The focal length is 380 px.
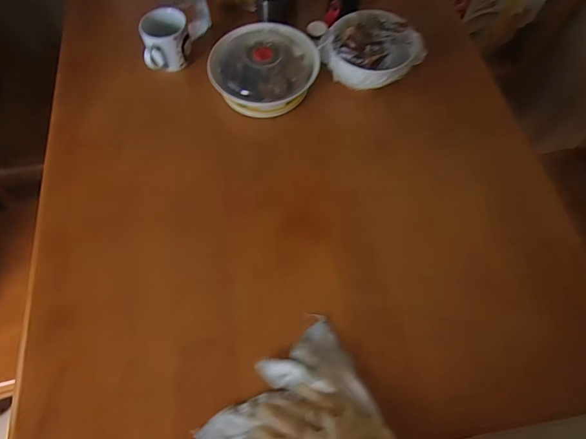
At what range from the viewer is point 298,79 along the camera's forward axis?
2.191 feet

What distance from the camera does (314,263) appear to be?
57.1 cm

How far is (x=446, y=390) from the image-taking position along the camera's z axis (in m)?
0.49

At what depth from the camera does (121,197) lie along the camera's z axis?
1.959 feet

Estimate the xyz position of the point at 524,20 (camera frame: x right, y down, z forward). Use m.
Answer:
(0.667, -0.571, 1.093)

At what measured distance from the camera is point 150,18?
671mm

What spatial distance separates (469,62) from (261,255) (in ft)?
1.72

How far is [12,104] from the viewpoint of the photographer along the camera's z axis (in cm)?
116.0

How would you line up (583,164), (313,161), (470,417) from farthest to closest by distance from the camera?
(583,164) > (313,161) > (470,417)

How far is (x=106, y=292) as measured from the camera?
53.0 cm

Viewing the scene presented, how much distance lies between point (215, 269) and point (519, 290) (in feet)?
1.42

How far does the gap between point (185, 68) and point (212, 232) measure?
0.37m

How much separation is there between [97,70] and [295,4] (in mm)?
446

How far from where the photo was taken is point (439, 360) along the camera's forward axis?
20.07 inches

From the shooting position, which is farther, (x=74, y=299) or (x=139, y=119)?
(x=139, y=119)

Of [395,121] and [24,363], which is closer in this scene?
[24,363]

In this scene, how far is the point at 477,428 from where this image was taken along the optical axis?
18.80 inches

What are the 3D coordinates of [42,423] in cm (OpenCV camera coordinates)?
(-30.4, 24.8, 46.2)

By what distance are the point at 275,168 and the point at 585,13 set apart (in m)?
1.03

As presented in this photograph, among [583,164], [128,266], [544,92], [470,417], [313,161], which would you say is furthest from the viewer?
[544,92]

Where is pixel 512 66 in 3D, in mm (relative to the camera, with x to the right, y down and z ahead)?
(733, -512, 1269)

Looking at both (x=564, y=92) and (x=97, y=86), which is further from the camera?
(x=564, y=92)

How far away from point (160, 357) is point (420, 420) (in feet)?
1.14
